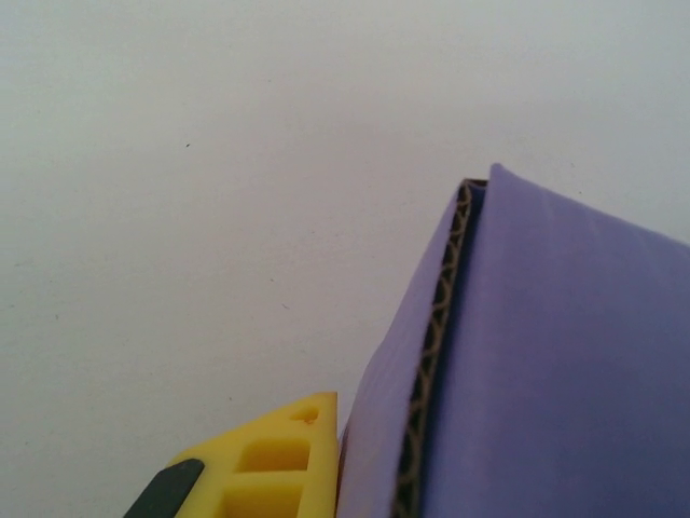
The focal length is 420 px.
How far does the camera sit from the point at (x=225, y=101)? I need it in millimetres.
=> 150 mm.
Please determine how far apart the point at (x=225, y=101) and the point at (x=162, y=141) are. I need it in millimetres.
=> 27 mm.
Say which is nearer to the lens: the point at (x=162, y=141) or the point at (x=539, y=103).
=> The point at (x=162, y=141).
